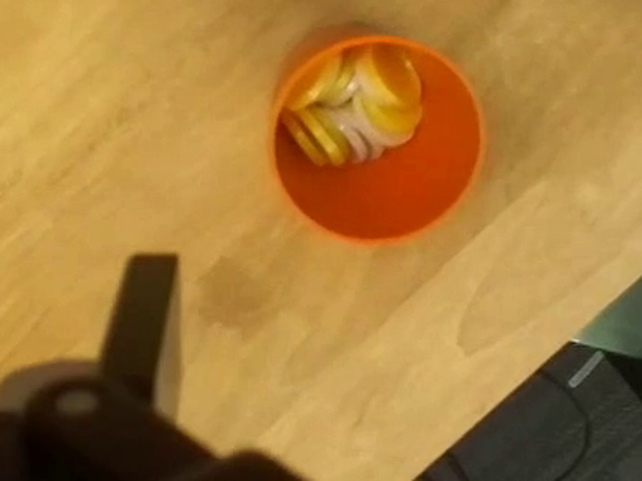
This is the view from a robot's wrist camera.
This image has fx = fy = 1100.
The surface at (400, 451): more than 30 cm from the lens or not? Return JSON.
Answer: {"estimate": true}
I need to know which is nearer the camera, the surface at (54, 471) or the surface at (381, 145). Return JSON.
Answer: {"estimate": "surface at (54, 471)"}
Work out how far the surface at (324, 245) is from the camera's viewpoint. Answer in centimetres. Return JSON.
Answer: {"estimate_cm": 49.4}
Tell me the depth offset from the surface at (376, 227) to the surface at (626, 39). Answer in centimetres. Return JSON.
Answer: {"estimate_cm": 6.3}
Depth reading at the surface at (14, 98)? Answer in centimetres. Return JSON.
Answer: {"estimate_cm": 45.1}
Measure how far the surface at (626, 39) and the surface at (54, 471) are from each other. Answer in centimetres. Return JSON.
Answer: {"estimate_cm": 41.3}
distance from the surface at (381, 145) to the surface at (14, 98)? Answer in centimetres. Return JSON.
Answer: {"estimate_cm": 15.4}
Find the real distance, not the image one, between the surface at (324, 245) and the surface at (400, 451). Answer in centimetres. Return JSON.
Answer: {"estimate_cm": 11.4}
